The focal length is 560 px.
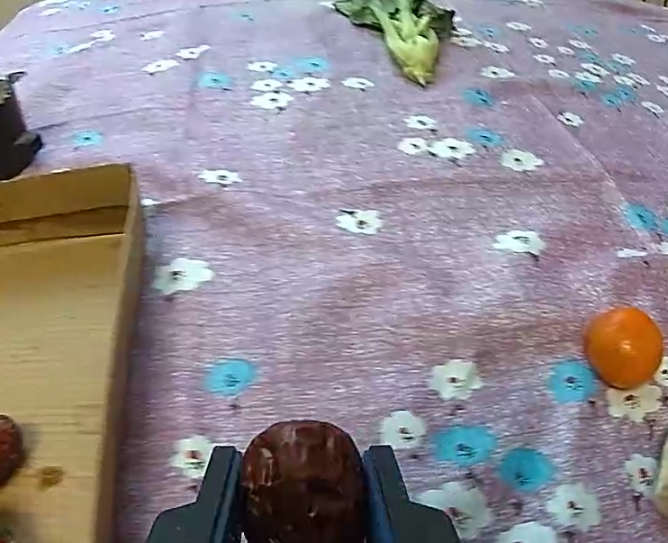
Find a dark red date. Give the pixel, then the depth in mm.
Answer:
[301,523], 97 mm

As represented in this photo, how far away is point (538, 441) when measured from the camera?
0.194 metres

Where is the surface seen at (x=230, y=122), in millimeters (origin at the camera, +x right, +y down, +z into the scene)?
(-66, -98, 348)

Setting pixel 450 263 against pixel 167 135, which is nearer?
pixel 450 263

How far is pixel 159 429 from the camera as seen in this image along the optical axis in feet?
0.641

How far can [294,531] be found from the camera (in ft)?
0.317

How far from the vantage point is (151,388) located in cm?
20.8

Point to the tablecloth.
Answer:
(418, 199)

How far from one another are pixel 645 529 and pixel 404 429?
103 mm

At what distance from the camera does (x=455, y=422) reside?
0.658 feet

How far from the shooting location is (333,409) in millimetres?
204

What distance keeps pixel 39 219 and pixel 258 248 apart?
11.8 cm

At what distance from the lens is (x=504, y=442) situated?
19.4 cm

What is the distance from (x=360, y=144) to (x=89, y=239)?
16.5 centimetres

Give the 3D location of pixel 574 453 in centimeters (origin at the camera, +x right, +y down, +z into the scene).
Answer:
(9.3, 6.7, 19.0)

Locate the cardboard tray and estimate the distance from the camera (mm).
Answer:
(125, 306), 205 mm

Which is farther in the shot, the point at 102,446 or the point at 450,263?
the point at 450,263

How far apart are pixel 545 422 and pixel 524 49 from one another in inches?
14.60

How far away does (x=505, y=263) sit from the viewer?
257 mm

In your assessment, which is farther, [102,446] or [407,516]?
[102,446]
